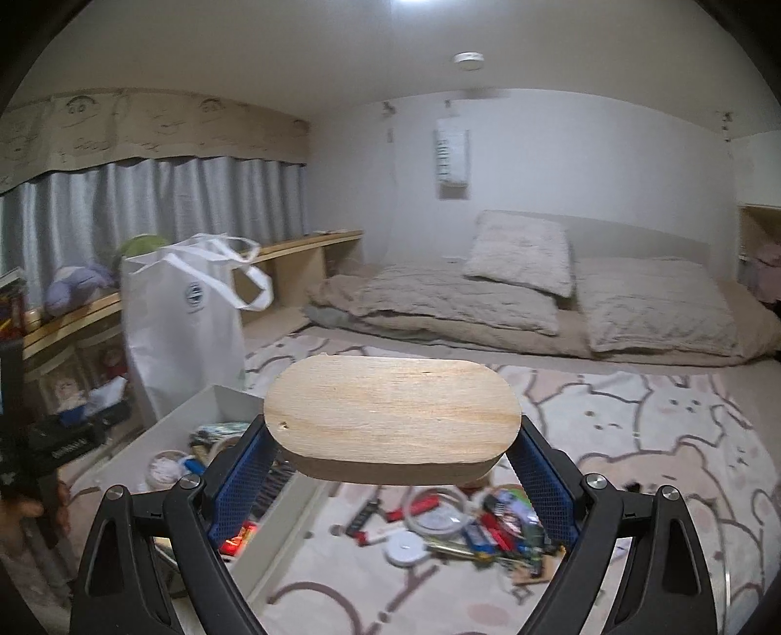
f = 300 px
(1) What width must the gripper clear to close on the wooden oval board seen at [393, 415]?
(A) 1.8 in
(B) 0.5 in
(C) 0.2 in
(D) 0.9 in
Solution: A
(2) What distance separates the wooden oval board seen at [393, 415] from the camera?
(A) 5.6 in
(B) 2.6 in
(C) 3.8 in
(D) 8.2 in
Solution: C
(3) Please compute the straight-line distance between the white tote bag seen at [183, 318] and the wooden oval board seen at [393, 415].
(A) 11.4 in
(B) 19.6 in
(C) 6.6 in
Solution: B
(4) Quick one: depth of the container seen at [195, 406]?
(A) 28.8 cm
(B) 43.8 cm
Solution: B
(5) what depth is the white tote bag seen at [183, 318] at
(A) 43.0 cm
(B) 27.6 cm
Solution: A
